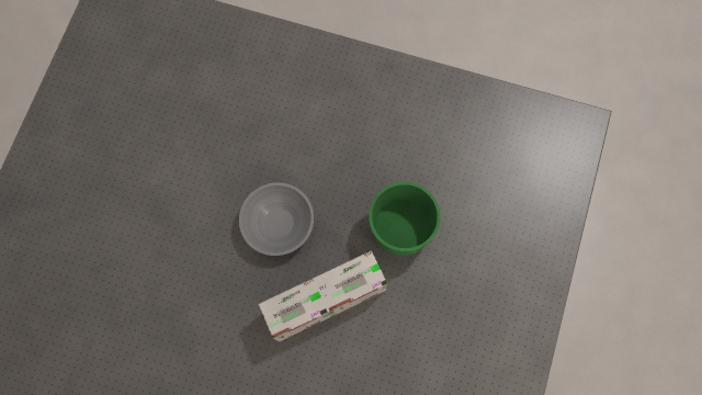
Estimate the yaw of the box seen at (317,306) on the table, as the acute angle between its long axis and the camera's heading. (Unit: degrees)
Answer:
69°
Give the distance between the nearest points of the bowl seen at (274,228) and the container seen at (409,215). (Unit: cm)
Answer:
7.5 cm
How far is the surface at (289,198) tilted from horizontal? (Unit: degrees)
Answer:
45°
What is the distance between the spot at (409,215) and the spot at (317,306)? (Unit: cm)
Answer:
18.4 cm
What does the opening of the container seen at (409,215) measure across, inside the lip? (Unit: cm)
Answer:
8.2 cm
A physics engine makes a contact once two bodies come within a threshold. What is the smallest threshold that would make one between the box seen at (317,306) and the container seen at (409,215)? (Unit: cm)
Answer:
1.6 cm
